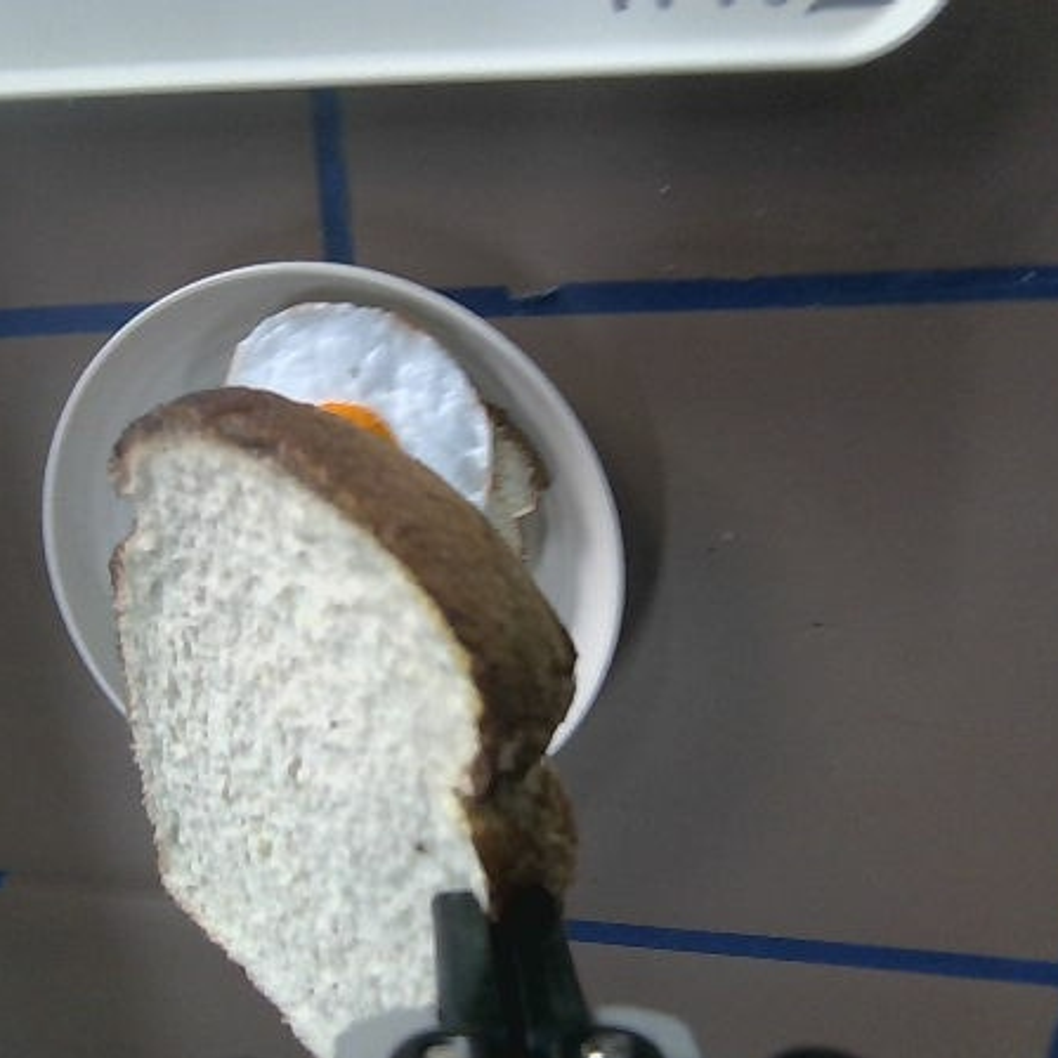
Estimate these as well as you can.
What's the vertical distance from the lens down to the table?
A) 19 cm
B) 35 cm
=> B
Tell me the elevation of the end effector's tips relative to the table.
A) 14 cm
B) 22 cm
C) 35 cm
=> B
